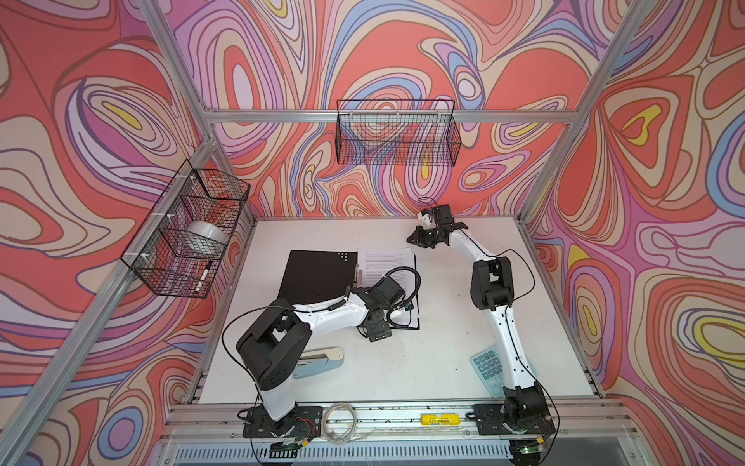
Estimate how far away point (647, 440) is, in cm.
71.1
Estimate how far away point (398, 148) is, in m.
1.05
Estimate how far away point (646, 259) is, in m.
0.70
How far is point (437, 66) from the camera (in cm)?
85.1
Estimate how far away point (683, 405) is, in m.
0.62
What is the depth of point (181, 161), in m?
0.79
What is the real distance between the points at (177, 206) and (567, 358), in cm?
120.3
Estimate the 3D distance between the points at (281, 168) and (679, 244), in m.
1.17
